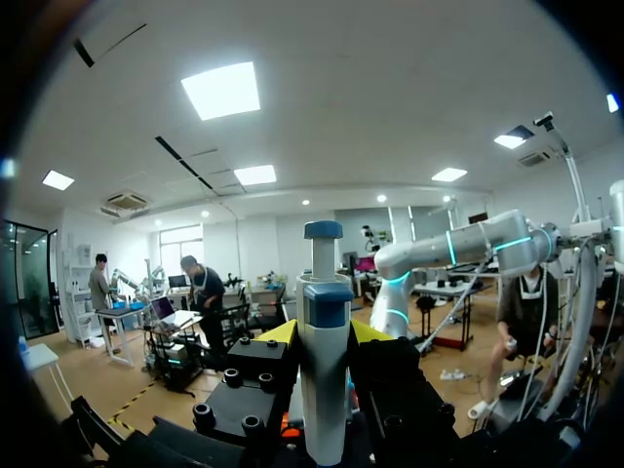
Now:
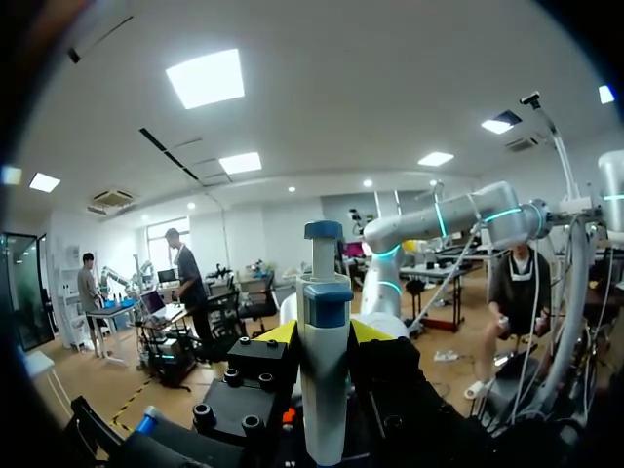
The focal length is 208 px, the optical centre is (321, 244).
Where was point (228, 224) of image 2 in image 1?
[242, 234]
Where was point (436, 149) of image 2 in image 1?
[449, 165]
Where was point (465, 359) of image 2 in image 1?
[471, 378]
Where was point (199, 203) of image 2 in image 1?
[213, 212]
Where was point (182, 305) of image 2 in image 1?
[192, 313]
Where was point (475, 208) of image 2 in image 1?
[485, 237]
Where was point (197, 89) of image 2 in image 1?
[213, 100]
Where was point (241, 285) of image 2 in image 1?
[252, 295]
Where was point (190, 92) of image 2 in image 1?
[206, 103]
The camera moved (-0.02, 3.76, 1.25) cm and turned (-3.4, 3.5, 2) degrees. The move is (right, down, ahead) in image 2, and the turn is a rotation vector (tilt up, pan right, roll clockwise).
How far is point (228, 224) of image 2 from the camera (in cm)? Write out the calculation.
In image 1: (242, 234)
Lens distortion: too large to triangulate
Estimated depth: about 495.7 cm
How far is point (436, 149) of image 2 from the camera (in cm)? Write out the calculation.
In image 1: (449, 165)
Lens distortion: too large to triangulate
Estimated depth: about 316.4 cm
